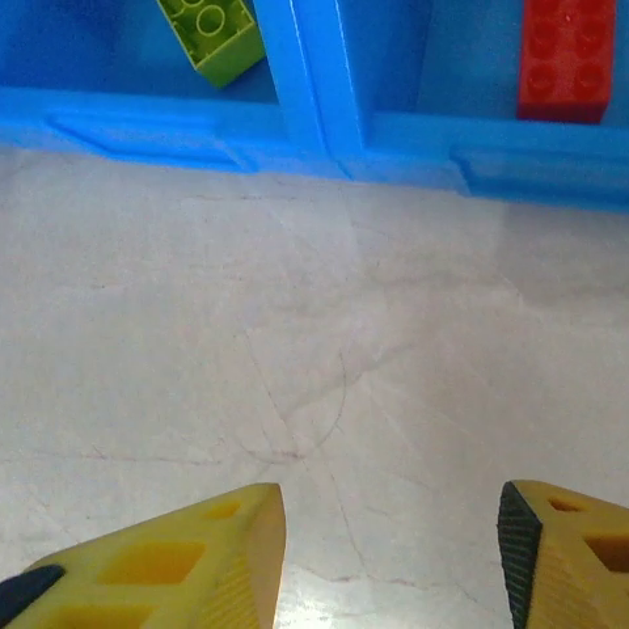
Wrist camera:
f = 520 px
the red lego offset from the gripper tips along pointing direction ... 5.6 inches.
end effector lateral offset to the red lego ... Right by 2.5 inches.
